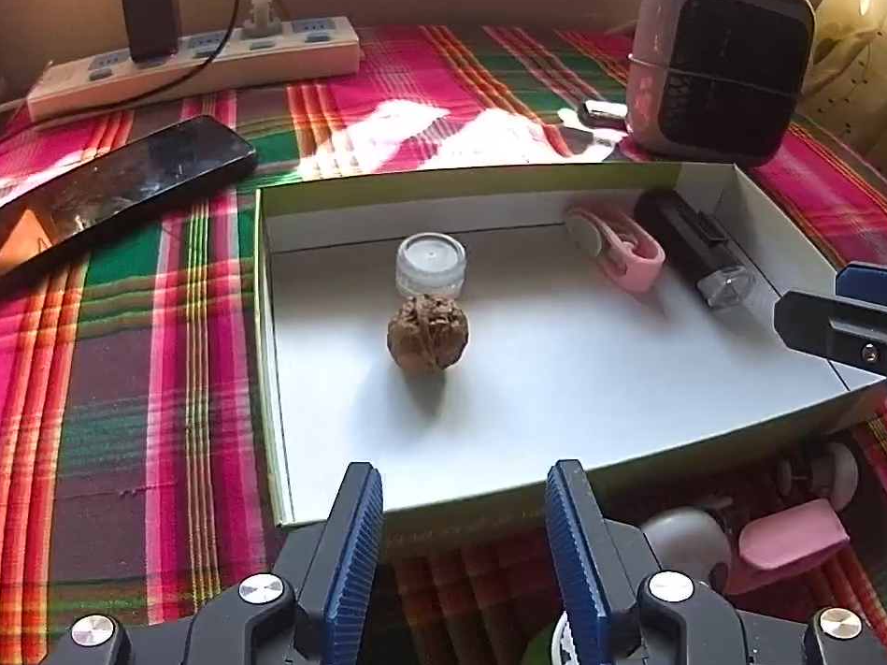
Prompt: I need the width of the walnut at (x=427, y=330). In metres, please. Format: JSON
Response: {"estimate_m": 0.027}

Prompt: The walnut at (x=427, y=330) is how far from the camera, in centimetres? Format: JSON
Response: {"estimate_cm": 18.9}

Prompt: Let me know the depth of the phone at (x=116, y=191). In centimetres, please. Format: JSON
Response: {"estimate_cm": 25.0}

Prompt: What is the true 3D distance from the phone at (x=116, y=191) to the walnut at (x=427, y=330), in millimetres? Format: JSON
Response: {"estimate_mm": 190}

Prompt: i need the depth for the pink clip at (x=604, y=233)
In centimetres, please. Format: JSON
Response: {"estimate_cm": 24.8}

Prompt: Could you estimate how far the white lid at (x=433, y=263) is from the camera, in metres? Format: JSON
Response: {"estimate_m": 0.219}

